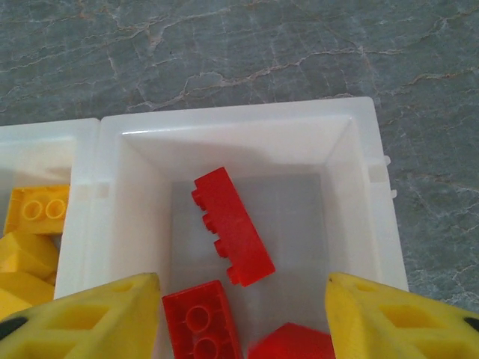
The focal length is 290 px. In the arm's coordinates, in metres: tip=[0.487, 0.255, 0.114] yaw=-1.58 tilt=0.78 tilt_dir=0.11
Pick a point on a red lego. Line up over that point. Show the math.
Red lego: pixel (215, 194)
Spot straight below the gripper: (256, 282)
Error right in the image ≈ -0.022 m
Error up in the image ≈ 0.046 m
Image right, in the arm's axes = (cos(yaw), sin(yaw)) = (cos(-1.58), sin(-1.58)) = (-0.009, -1.000)
Image up, in the arm's axes = (-sin(yaw), cos(yaw)) = (1.000, -0.009)
Move = error right · image right + error up · image up = -0.022 · (-0.009, -1.000) + 0.046 · (1.000, -0.009) = (0.046, 0.022) m
Target = tip + move = (0.487, 0.255) + (0.046, 0.022) = (0.533, 0.277) m
Distance to move = √(0.046² + 0.022²) = 0.051 m
Already lined up (within 0.02 m)? 0.051 ≥ 0.02, so no
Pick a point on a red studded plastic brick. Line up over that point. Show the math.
Red studded plastic brick: pixel (293, 342)
Spot straight below the gripper: (256, 282)
Error right in the image ≈ 0.017 m
Error up in the image ≈ -0.027 m
Image right, in the arm's axes = (cos(yaw), sin(yaw)) = (cos(-1.58), sin(-1.58)) = (-0.009, -1.000)
Image up, in the arm's axes = (-sin(yaw), cos(yaw)) = (1.000, -0.009)
Move = error right · image right + error up · image up = 0.017 · (-0.009, -1.000) + (-0.027) · (1.000, -0.009) = (-0.027, -0.017) m
Target = tip + move = (0.487, 0.255) + (-0.027, -0.017) = (0.460, 0.238) m
Distance to move = √((-0.027)² + (-0.017)²) = 0.032 m
Already lined up (within 0.02 m)? 0.032 ≥ 0.02, so no
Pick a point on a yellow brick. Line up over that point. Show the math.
Yellow brick: pixel (28, 253)
Spot straight below the gripper: (256, 282)
Error right in the image ≈ -0.130 m
Error up in the image ≈ 0.014 m
Image right, in the arm's axes = (cos(yaw), sin(yaw)) = (cos(-1.58), sin(-1.58)) = (-0.009, -1.000)
Image up, in the arm's axes = (-sin(yaw), cos(yaw)) = (1.000, -0.009)
Move = error right · image right + error up · image up = -0.130 · (-0.009, -1.000) + 0.014 · (1.000, -0.009) = (0.015, 0.130) m
Target = tip + move = (0.487, 0.255) + (0.015, 0.130) = (0.502, 0.385) m
Distance to move = √(0.015² + 0.130²) = 0.131 m
Already lined up (within 0.02 m)? 0.131 ≥ 0.02, so no
